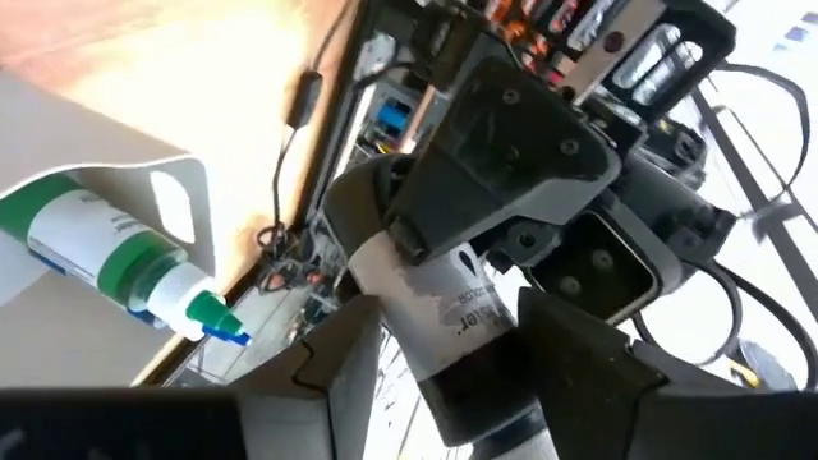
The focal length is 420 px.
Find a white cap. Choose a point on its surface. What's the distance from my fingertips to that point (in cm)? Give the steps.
Where the fingertips would meet: pixel (451, 303), depth ~ 10.9 cm
White cap: pixel (185, 281), depth ~ 18.1 cm
Forward = object depth - fingertip depth = 18.1 - 10.9 = 7.2 cm
Right of the fingertips ~ -10.9 cm
Down from the fingertips ~ 0.3 cm
Distance = sqrt(forward**2 + right**2 + down**2) = sqrt(7.2**2 + (-10.9)**2 + 0.3**2) = 13.1 cm
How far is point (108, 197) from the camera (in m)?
0.207
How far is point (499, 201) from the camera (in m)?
0.110
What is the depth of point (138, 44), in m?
0.210
